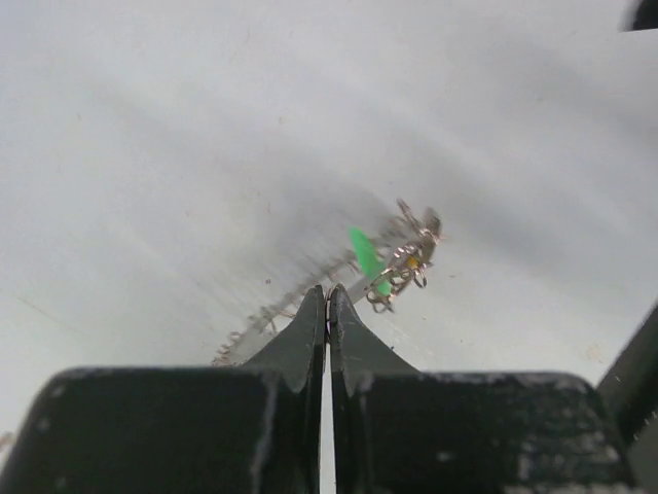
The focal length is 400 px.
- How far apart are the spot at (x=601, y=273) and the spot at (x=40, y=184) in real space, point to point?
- around 46.0 cm
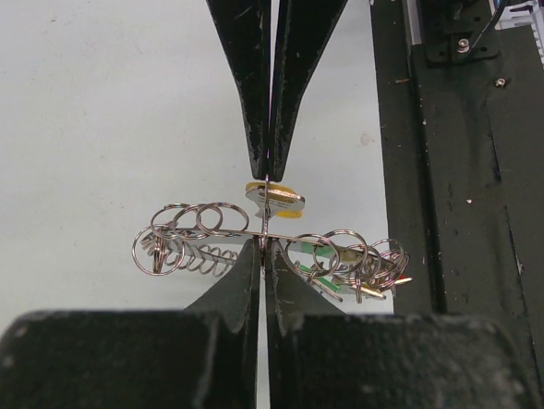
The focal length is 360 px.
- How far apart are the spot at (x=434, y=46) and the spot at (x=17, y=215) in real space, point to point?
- around 52.2 cm
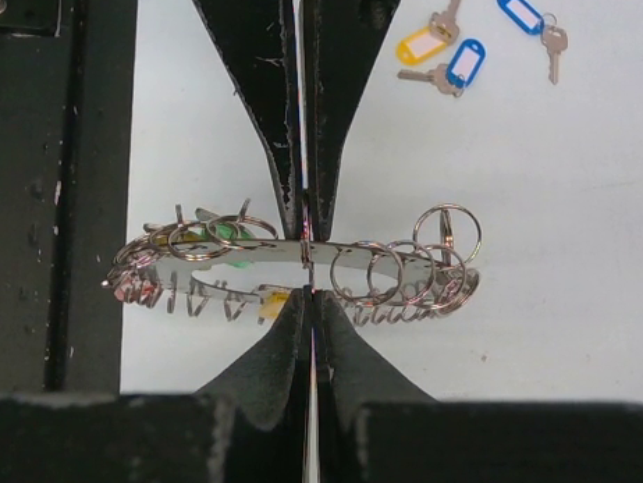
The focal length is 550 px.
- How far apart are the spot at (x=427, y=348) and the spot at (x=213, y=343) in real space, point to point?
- around 14.8 cm
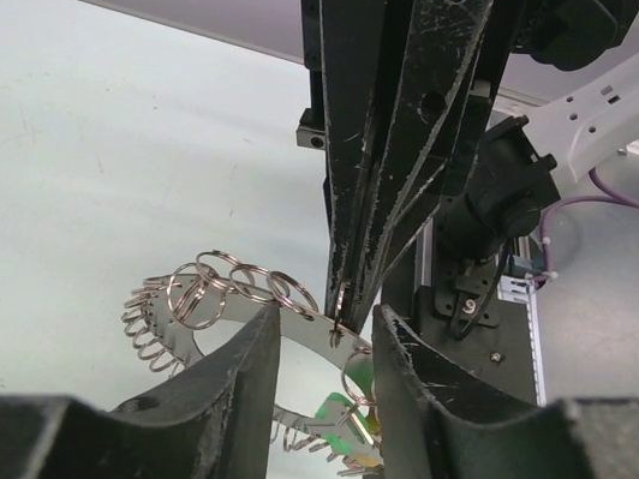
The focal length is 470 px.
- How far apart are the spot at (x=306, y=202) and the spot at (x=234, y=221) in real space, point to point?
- around 8.2 cm
